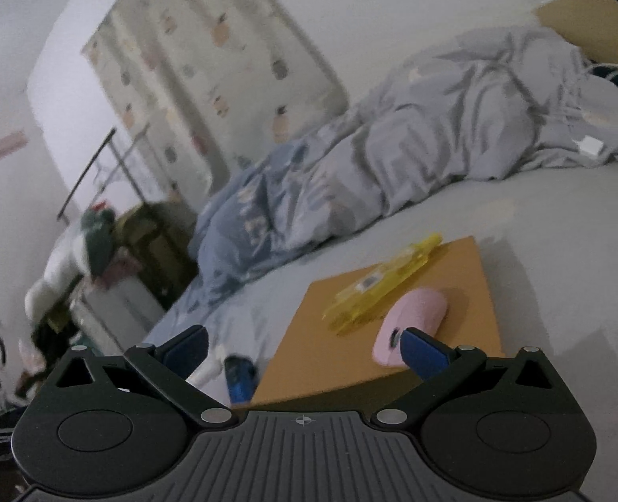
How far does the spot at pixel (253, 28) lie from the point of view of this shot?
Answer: 1.016 m
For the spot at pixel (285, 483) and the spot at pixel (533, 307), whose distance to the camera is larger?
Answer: The spot at pixel (533, 307)
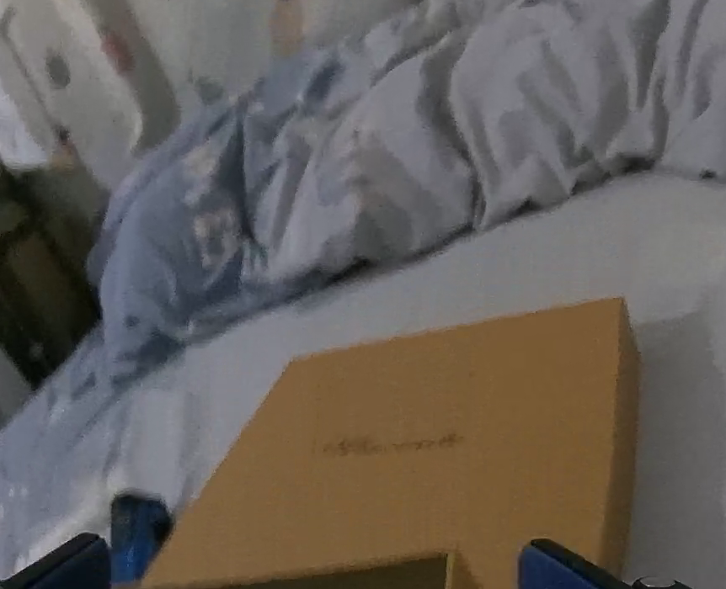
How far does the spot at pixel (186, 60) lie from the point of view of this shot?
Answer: 1.329 m
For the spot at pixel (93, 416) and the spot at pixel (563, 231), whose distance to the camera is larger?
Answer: The spot at pixel (93, 416)
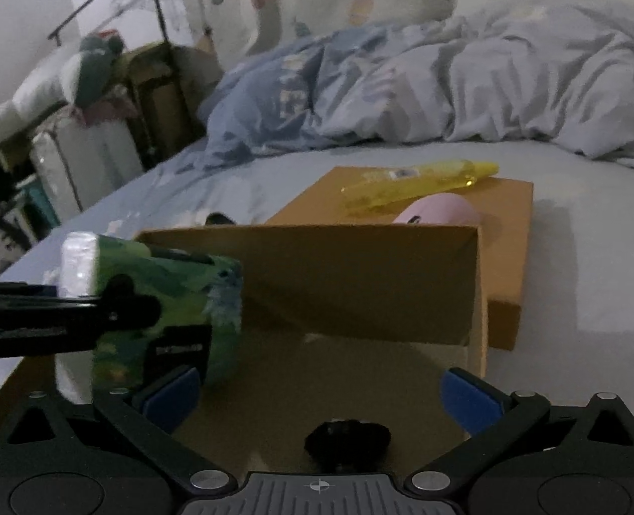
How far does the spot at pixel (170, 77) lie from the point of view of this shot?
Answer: 1.434 m
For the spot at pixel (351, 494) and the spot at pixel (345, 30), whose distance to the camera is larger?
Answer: The spot at pixel (345, 30)
